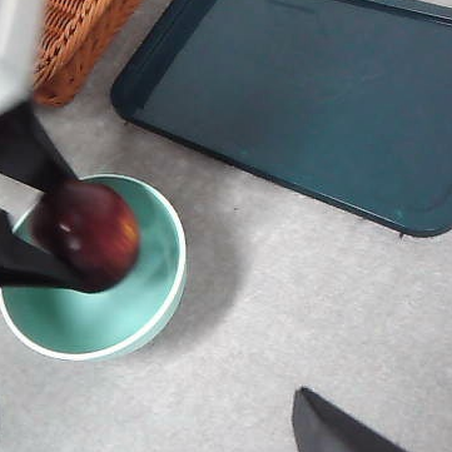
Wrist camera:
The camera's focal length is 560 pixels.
Looking at the image, the plum is positioned relative to the dark tray at (334,93) in this vertical direction: down.
Measured against the plum, the dark tray at (334,93) falls to the right in the image.
